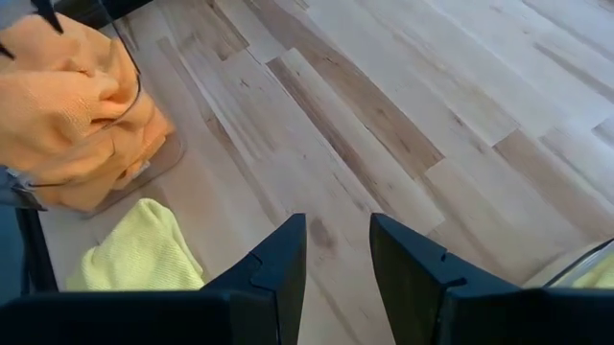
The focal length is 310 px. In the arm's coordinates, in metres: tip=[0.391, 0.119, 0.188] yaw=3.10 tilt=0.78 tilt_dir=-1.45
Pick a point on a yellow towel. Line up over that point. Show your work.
Yellow towel: pixel (141, 260)
Spot straight below the gripper: (357, 277)
Error right in the picture ≈ -0.197 m
Error up in the picture ≈ 0.012 m
Picture right, in the arm's axes = (cos(yaw), sin(yaw)) = (cos(3.10), sin(3.10)) = (-0.999, 0.042)
Picture up, in the arm's axes = (-sin(yaw), cos(yaw)) = (-0.042, -0.999)
Move = error right × picture right + error up × picture up = -0.197 × (-0.999, 0.042) + 0.012 × (-0.042, -0.999) = (0.196, -0.020) m
Goal = tip + move = (0.391, 0.119) + (0.196, -0.020) = (0.587, 0.099) m
Length of the move = √(0.196² + (-0.020)²) = 0.197 m
Lined up to begin with (within 0.02 m)? 0.197 ≥ 0.02, so no
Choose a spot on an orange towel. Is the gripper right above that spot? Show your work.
Orange towel: pixel (69, 84)
Spot straight below the gripper: (357, 277)
Error right in the picture ≈ -0.207 m
Error up in the picture ≈ 0.127 m
Picture right, in the arm's axes = (cos(yaw), sin(yaw)) = (cos(3.10), sin(3.10)) = (-0.999, 0.042)
Picture up, in the arm's axes = (-sin(yaw), cos(yaw)) = (-0.042, -0.999)
Move = error right × picture right + error up × picture up = -0.207 × (-0.999, 0.042) + 0.127 × (-0.042, -0.999) = (0.201, -0.136) m
Goal = tip + move = (0.391, 0.119) + (0.201, -0.136) = (0.592, -0.017) m
Length of the move = √(0.201² + (-0.136)²) = 0.243 m
Lined up (within 0.02 m)? 0.243 ≥ 0.02, so no
